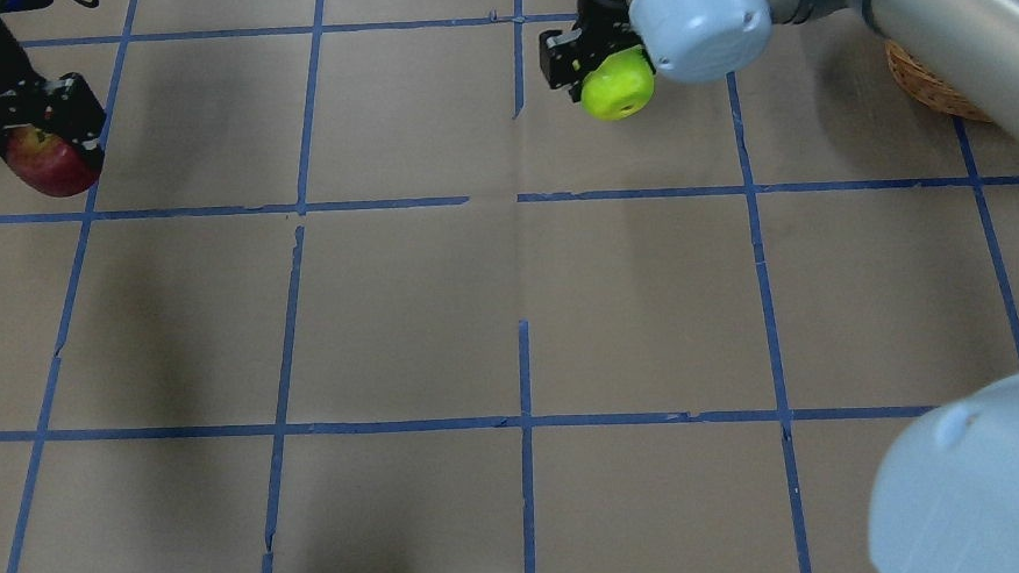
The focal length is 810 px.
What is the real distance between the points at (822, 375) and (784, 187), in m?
0.203
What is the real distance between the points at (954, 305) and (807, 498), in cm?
24.9
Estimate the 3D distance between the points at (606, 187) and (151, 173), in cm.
51.1
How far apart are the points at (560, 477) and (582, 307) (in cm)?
16.7
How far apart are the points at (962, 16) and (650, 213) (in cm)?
47.3
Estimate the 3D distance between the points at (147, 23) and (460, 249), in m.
0.499
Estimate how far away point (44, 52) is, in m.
1.000
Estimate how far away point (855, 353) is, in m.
0.797
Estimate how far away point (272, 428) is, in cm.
79.6
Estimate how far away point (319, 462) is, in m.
0.777
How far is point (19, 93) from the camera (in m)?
0.703
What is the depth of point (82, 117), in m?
0.735
